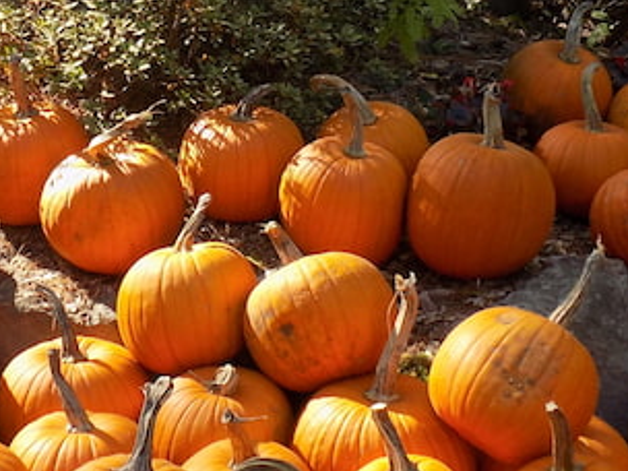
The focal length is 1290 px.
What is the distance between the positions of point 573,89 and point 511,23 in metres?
1.23

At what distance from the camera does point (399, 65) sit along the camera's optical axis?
4952 mm

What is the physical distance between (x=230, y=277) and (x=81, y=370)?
0.45m

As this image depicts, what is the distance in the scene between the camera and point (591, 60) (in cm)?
462

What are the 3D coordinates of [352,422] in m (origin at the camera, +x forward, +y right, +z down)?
(3.09, 0.09, 0.44)

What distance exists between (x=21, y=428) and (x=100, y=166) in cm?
83

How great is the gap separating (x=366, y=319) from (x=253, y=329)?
0.29 m

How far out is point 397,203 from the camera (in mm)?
3771

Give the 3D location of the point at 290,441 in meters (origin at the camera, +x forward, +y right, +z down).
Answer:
(3.35, -0.06, 0.53)

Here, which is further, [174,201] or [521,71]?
[521,71]

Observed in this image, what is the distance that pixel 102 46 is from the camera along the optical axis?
4.08m

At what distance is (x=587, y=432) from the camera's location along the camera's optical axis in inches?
124

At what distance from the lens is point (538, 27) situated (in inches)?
221

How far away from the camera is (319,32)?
4.33 meters

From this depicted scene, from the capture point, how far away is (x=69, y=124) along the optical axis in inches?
158

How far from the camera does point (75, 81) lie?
395 centimetres

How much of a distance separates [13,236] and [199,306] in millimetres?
1001

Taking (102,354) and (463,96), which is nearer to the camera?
(102,354)

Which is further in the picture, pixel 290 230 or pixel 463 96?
pixel 463 96

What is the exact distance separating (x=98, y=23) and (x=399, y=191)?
108 cm

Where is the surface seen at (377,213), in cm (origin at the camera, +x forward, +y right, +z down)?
(370, 18, -6)
